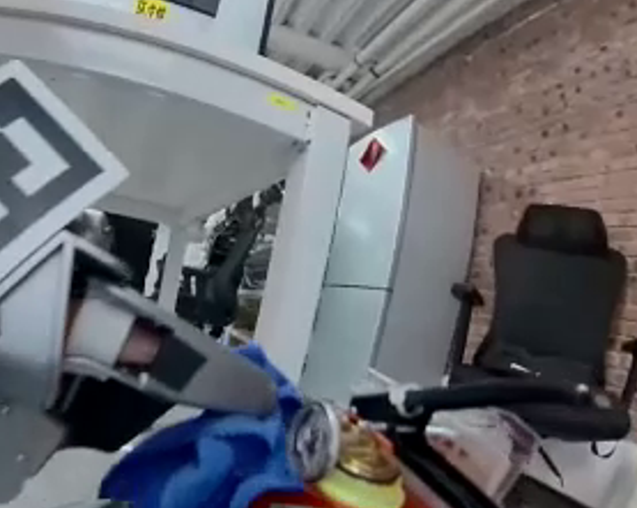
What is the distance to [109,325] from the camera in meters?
0.111

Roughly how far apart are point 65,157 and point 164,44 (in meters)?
0.303

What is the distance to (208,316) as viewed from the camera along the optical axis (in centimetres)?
222.4

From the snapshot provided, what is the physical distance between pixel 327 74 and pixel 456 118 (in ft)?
4.762

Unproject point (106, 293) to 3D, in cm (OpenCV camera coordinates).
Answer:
(-7.5, 1.2, 10.9)

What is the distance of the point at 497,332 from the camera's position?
1300mm

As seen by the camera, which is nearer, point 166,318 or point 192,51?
point 166,318

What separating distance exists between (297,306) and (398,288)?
132.6 cm

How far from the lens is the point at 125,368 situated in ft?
0.383

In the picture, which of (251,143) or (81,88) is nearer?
(81,88)

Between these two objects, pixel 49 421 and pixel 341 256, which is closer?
pixel 49 421

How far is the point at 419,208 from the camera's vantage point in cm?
174.2

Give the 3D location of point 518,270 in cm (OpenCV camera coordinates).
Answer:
(79.0, 3.6, 139.5)

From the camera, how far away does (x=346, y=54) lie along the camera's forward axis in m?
3.206

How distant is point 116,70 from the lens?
0.973 feet

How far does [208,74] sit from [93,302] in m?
0.323

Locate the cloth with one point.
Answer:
[189, 495]

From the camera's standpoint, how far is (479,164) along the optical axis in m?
2.107
